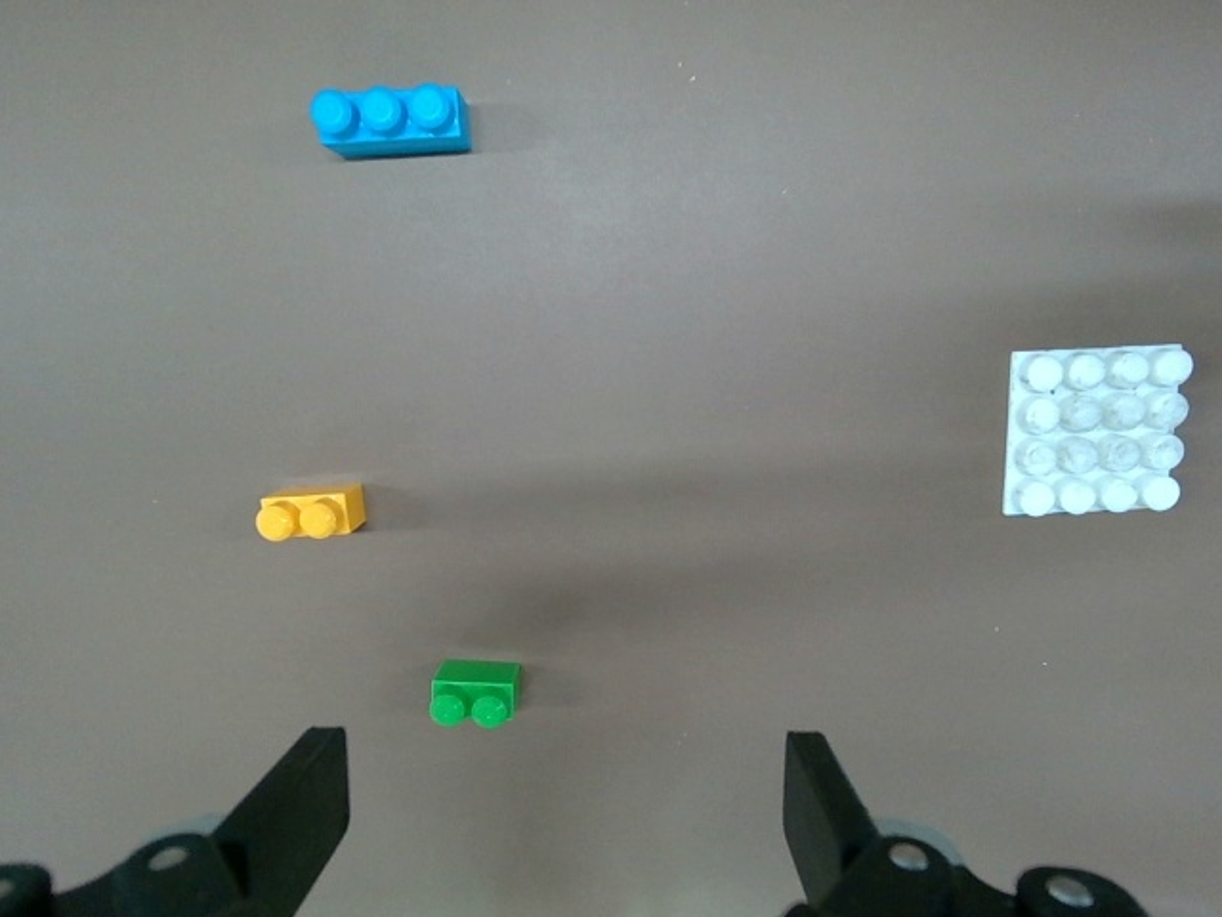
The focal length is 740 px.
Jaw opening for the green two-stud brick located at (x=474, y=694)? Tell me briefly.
Looks like 0.067 m.

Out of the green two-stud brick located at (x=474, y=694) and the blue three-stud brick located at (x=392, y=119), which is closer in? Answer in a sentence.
That's the blue three-stud brick.

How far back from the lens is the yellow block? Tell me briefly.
0.526 m, roughly.

